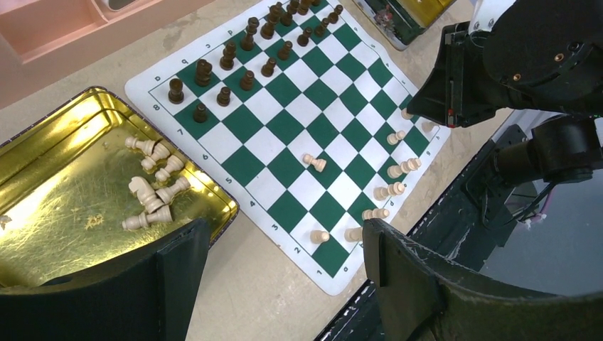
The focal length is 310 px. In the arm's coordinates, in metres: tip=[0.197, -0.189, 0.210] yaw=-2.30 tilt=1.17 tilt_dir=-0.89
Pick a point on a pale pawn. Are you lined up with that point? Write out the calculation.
Pale pawn: at (141, 220)
Spot straight below the gripper: (232, 250)
Error right in the image ≈ -0.089 m
Error up in the image ≈ 0.023 m
Image right, in the arm's axes = (cos(yaw), sin(yaw)) = (cos(-2.30), sin(-2.30)) = (-0.666, -0.746)
Image up, in the arm's axes = (-sin(yaw), cos(yaw)) = (0.746, -0.666)
Move = error right · image right + error up · image up = -0.089 · (-0.666, -0.746) + 0.023 · (0.746, -0.666) = (0.076, 0.051) m
Goal = tip + move = (0.197, -0.189) + (0.076, 0.051) = (0.273, -0.138) m
Distance to move = √(0.076² + 0.051²) = 0.092 m
Lined up (within 0.02 m)? 0.092 ≥ 0.02, so no
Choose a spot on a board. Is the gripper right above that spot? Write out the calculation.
Board: at (319, 110)
Spot straight below the gripper: (232, 250)
Error right in the image ≈ 0.099 m
Error up in the image ≈ 0.182 m
Image right, in the arm's axes = (cos(yaw), sin(yaw)) = (cos(-2.30), sin(-2.30)) = (-0.666, -0.746)
Image up, in the arm's axes = (-sin(yaw), cos(yaw)) = (0.746, -0.666)
Move = error right · image right + error up · image up = 0.099 · (-0.666, -0.746) + 0.182 · (0.746, -0.666) = (0.070, -0.195) m
Goal = tip + move = (0.197, -0.189) + (0.070, -0.195) = (0.267, -0.384) m
Distance to move = √(0.070² + (-0.195)²) = 0.207 m
Lined up (within 0.02 m)? 0.207 ≥ 0.02, so no
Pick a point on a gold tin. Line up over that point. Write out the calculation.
Gold tin: at (70, 166)
Spot straight below the gripper: (232, 250)
Error right in the image ≈ -0.157 m
Error up in the image ≈ 0.071 m
Image right, in the arm's axes = (cos(yaw), sin(yaw)) = (cos(-2.30), sin(-2.30)) = (-0.666, -0.746)
Image up, in the arm's axes = (-sin(yaw), cos(yaw)) = (0.746, -0.666)
Move = error right · image right + error up · image up = -0.157 · (-0.666, -0.746) + 0.071 · (0.746, -0.666) = (0.158, 0.070) m
Goal = tip + move = (0.197, -0.189) + (0.158, 0.070) = (0.355, -0.119) m
Distance to move = √(0.158² + 0.070²) = 0.173 m
Lined up to begin with (within 0.02 m)? 0.173 ≥ 0.02, so no
